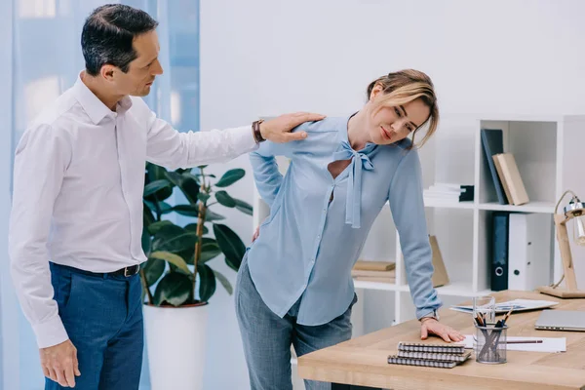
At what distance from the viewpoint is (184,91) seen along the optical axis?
7298 millimetres

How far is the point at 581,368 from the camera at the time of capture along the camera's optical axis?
9.75 ft

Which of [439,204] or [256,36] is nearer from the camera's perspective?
[439,204]

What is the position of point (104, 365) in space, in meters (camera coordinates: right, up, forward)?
(-0.48, -0.43, 3.53)

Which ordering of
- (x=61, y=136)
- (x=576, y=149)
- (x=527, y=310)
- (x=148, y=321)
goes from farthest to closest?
(x=148, y=321), (x=576, y=149), (x=527, y=310), (x=61, y=136)

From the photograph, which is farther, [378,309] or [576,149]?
[378,309]

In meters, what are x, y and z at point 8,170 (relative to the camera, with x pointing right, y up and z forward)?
(-1.22, 0.11, 5.96)

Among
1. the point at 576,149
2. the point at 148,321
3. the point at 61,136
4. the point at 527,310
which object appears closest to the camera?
the point at 61,136

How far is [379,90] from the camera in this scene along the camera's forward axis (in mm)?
3727

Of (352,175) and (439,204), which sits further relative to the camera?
(439,204)

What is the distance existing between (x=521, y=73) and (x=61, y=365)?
3.38m

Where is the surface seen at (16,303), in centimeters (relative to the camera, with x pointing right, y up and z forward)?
(-119, -47, 598)

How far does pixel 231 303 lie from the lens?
7.32 m

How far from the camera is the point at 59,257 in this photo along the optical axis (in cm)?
336

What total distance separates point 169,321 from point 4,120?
50.9 inches

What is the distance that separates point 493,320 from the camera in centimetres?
323

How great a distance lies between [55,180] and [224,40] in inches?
162

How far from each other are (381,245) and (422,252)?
303cm

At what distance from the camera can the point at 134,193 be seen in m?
3.55

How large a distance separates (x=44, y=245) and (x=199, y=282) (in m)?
3.73

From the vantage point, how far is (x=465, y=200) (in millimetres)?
5985

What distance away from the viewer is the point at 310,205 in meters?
3.75

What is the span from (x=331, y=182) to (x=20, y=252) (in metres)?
0.96
